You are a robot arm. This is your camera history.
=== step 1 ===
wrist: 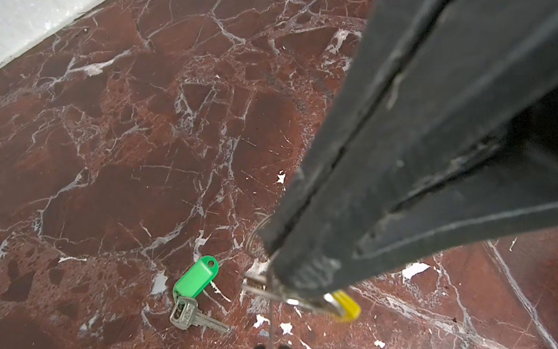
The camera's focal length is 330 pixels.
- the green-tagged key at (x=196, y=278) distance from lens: 12.3 inches
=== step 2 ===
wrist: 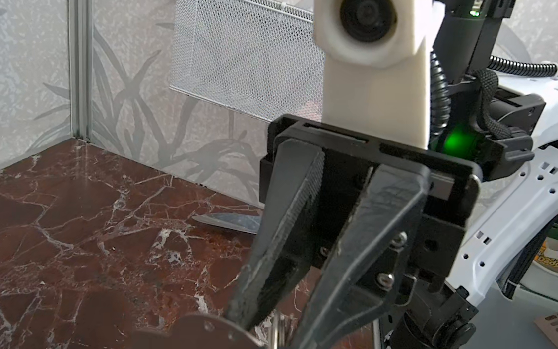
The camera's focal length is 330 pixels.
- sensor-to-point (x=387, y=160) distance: 5.8 inches
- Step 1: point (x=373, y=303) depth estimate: 12.2 inches
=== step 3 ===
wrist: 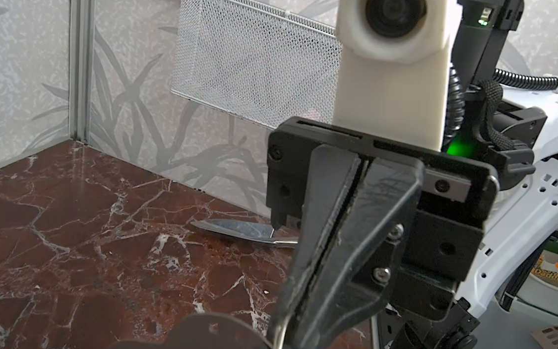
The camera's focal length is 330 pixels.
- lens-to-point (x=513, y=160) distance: 9.6 inches
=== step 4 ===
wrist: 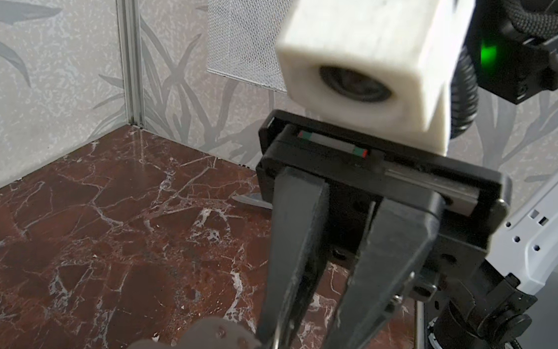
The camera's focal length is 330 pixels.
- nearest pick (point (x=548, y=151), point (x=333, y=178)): Point (x=333, y=178)
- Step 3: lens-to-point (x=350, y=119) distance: 6.5 inches
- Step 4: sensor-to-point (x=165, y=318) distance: 17.0 inches
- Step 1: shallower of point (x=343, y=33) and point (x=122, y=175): Point (x=122, y=175)
